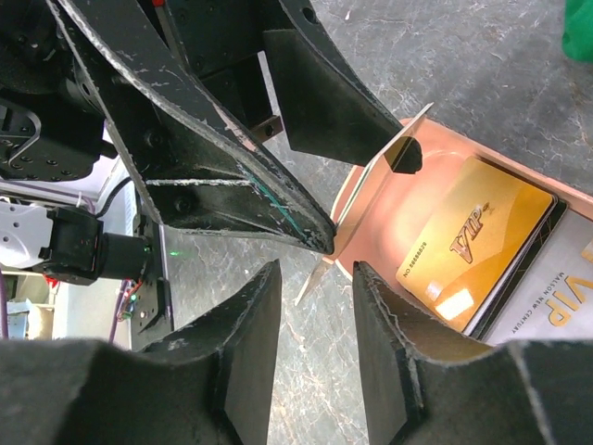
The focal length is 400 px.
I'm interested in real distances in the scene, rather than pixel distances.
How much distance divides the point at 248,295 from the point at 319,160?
0.832ft

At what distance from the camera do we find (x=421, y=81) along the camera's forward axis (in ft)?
0.916

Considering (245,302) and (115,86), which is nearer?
(245,302)

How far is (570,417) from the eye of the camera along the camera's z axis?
2.9cm

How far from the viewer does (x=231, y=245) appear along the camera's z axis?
43.3 centimetres

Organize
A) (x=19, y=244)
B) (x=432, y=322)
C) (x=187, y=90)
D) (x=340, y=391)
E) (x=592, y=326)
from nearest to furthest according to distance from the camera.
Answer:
(x=432, y=322) → (x=187, y=90) → (x=592, y=326) → (x=340, y=391) → (x=19, y=244)

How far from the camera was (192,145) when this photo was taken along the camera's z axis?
0.153 m

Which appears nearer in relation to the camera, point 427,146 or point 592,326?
point 592,326

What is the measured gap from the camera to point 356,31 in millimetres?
344

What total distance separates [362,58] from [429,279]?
0.657ft

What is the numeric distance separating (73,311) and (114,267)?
41.2 cm

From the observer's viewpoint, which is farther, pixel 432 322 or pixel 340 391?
pixel 340 391

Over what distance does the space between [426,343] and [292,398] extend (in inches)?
10.71

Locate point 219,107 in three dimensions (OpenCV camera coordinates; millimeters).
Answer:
(-26, -39, 136)

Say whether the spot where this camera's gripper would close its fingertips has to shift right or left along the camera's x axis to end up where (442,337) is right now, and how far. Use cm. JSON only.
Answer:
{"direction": "right", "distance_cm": 2.1}

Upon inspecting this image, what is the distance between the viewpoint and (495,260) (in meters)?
0.201

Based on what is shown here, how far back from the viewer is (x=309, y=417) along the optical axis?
0.980 feet

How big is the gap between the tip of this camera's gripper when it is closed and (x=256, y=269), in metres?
0.247

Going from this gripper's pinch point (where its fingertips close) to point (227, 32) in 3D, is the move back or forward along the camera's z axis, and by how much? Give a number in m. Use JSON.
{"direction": "forward", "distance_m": 0.026}

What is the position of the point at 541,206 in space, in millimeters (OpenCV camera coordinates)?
(120, -8, 189)

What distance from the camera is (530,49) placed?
0.729 feet

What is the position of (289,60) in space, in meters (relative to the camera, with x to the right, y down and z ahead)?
(-0.003, -0.071, 0.177)

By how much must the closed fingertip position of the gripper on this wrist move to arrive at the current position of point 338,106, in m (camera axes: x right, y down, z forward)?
(0.011, -0.068, 0.024)

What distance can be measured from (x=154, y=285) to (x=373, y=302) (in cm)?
48.9

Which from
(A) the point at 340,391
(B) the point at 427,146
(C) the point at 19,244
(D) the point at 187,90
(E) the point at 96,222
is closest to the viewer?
(D) the point at 187,90

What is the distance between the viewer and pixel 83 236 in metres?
0.517

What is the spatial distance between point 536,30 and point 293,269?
9.55 inches
